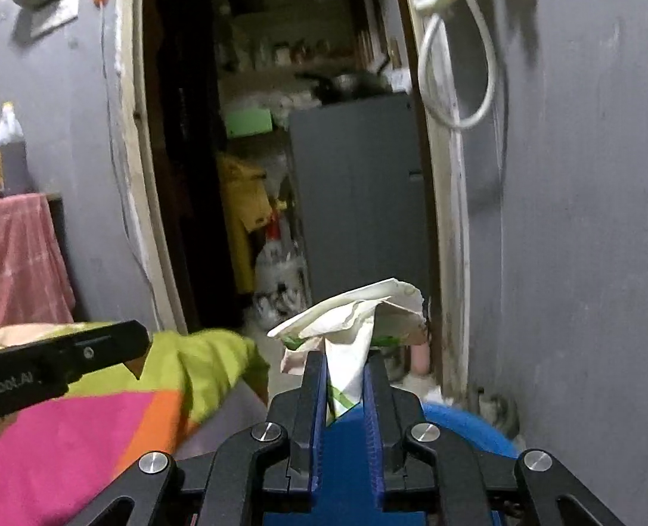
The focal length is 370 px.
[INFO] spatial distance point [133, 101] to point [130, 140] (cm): 9.5
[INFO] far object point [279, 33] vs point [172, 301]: point [279, 33]
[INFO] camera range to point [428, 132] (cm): 79.7
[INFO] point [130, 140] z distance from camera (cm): 73.4
